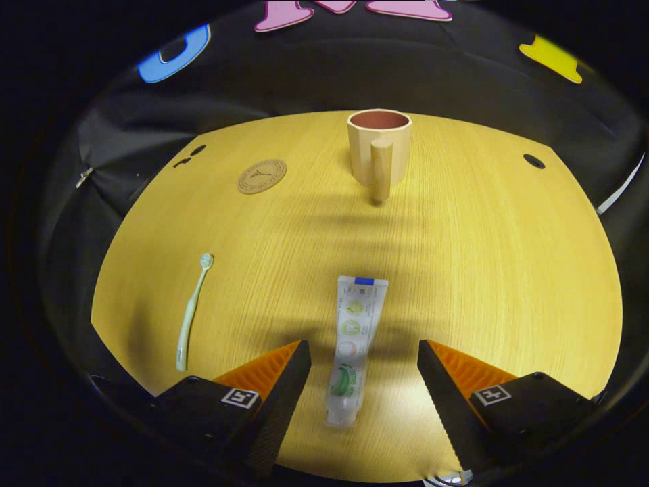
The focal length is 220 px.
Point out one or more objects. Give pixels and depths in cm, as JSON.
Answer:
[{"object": "slim pale green toothbrush", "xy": [184, 331], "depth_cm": 21.2}, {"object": "yellow wood-grain desktop", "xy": [502, 271], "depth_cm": 17.8}, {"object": "round brown coaster", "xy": [261, 176], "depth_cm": 34.7}]

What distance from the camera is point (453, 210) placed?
23.6 cm

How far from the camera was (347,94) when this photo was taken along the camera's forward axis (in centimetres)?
39.9

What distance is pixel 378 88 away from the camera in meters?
0.358

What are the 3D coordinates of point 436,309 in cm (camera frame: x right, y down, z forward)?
(10.5, 7.2, 17.9)

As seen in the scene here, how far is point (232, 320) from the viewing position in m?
0.217

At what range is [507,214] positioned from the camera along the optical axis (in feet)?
0.704

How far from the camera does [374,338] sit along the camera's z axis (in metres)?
0.177

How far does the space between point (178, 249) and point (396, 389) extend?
0.368m

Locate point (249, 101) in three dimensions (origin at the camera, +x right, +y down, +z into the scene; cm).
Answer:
(-22.8, -43.8, 45.2)

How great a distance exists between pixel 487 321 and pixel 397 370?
106 mm

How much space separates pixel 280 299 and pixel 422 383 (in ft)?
0.560

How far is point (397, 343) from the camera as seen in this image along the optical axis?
0.170 metres

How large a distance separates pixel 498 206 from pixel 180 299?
0.466 metres

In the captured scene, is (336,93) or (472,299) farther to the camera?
(336,93)

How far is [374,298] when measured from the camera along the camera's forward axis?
190 millimetres

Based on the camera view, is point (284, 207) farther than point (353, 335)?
Yes
